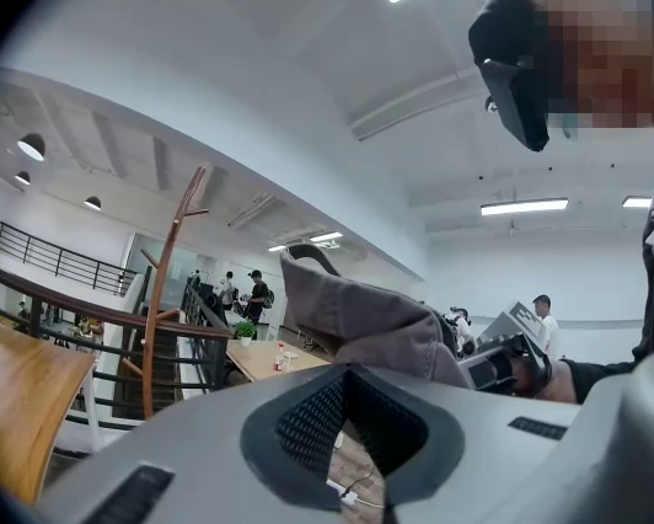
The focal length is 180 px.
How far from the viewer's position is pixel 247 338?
5.227 ft

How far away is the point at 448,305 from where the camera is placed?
11.296ft

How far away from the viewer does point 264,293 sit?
3639mm

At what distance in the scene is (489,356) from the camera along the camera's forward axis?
13.7 centimetres

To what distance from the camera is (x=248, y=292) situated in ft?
16.323

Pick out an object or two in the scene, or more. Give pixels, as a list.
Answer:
- black railing (110, 314)
- wooden coat rack (155, 298)
- cap (355, 317)

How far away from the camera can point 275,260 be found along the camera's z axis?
5.688 meters

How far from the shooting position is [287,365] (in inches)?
50.41
